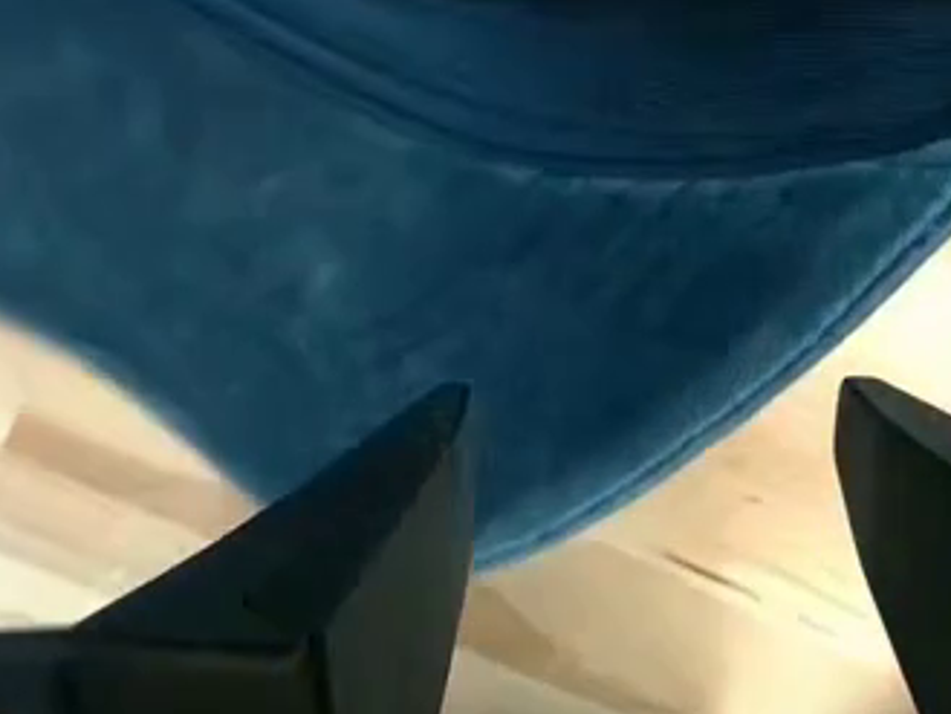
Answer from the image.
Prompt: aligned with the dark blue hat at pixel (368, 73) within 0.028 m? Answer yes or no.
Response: No.

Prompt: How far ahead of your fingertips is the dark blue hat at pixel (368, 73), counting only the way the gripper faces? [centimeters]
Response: 6.2 cm from the fingertips.

